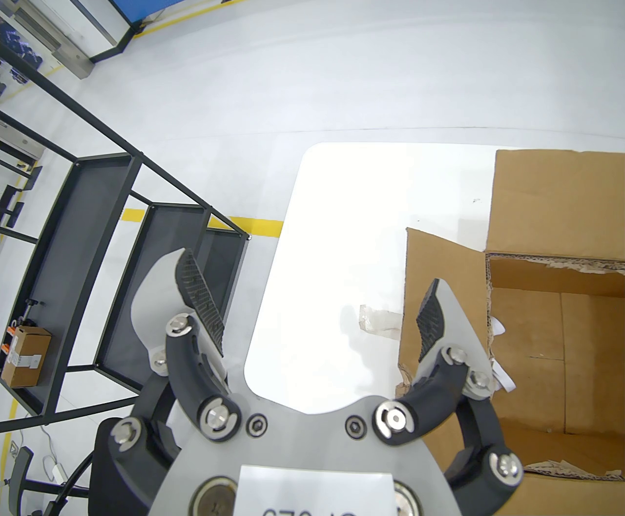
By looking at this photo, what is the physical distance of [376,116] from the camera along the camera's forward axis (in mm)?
1281

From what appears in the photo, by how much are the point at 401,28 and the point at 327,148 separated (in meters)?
1.629

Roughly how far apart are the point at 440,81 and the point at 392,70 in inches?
11.36

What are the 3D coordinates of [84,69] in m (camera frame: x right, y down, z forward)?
(-2.617, -2.302, 2.492)

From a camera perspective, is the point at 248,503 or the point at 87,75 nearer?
the point at 248,503

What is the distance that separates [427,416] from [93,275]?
0.812 m

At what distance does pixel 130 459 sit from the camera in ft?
0.200

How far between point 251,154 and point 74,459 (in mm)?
2113

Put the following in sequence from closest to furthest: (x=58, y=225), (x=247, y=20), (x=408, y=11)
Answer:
1. (x=58, y=225)
2. (x=408, y=11)
3. (x=247, y=20)

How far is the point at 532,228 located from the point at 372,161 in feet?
1.155

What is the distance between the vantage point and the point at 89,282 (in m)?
0.601

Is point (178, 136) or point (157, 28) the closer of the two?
point (178, 136)

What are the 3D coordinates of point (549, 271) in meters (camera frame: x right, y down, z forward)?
(0.325, 0.013, 0.287)

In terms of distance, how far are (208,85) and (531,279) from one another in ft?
7.528

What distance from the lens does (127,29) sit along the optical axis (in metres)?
2.411

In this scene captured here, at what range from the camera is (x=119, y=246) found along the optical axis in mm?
1576

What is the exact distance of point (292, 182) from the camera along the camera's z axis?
1304mm

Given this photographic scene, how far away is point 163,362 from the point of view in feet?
0.275

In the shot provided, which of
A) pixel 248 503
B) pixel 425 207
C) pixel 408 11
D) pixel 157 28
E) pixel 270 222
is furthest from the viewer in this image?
pixel 157 28

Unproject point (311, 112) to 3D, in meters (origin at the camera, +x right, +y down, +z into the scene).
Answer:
(0.054, -0.919, 1.413)

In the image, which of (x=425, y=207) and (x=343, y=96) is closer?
(x=425, y=207)

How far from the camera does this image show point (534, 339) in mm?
353

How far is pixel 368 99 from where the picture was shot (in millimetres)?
1328
